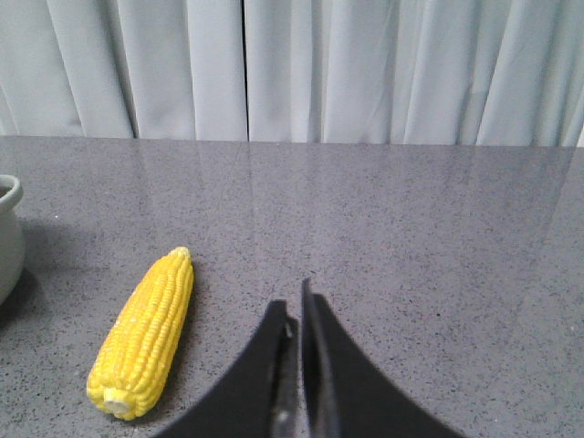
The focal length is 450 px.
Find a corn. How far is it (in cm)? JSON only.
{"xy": [129, 374], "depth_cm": 30.1}
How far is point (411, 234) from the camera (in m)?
0.529
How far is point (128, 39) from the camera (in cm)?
69.2
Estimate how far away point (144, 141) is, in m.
0.769
